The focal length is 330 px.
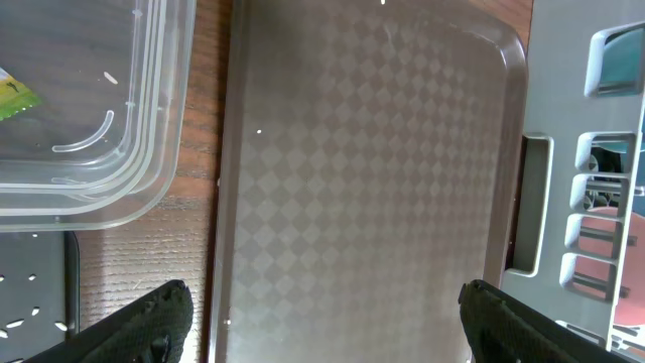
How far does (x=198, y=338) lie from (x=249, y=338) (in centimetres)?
3.3

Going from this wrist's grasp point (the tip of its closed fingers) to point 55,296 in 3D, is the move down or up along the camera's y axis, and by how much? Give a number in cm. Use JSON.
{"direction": "down", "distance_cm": 2.3}

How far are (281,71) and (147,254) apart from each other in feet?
0.45

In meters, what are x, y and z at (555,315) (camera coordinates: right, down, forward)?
(0.234, 0.135, 0.329)

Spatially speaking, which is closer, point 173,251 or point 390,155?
point 173,251

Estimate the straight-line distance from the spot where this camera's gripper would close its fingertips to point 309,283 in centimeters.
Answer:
14.8

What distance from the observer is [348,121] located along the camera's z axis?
0.791 ft

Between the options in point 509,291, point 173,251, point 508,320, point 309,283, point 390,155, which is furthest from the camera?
point 509,291

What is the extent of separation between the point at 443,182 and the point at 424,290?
103 millimetres

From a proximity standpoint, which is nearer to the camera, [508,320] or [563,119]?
[508,320]

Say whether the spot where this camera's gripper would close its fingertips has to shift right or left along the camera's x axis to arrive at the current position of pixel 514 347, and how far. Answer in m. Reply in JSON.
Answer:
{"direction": "right", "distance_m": 0.044}

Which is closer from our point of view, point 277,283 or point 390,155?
point 277,283

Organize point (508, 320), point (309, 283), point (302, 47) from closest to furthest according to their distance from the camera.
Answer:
point (508, 320), point (302, 47), point (309, 283)

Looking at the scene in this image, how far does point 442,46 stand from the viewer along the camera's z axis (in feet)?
0.93

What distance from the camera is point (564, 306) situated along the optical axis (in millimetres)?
323

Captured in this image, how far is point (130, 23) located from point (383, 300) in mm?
260

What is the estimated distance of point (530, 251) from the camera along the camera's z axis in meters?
0.35

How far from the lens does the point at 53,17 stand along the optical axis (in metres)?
0.15

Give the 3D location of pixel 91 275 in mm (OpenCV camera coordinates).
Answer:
(-123, 49, 170)

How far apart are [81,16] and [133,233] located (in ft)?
0.36

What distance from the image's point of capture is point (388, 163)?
0.872ft

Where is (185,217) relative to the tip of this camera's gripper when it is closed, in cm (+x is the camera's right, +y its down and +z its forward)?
(-8.1, -1.3, 9.6)

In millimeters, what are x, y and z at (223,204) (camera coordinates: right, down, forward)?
(-62, 13, 200)

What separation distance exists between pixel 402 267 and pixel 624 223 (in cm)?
20.2

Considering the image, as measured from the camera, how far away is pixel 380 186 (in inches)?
10.38

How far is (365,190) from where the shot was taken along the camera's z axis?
0.26 m

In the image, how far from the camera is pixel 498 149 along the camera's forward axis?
34.0 centimetres
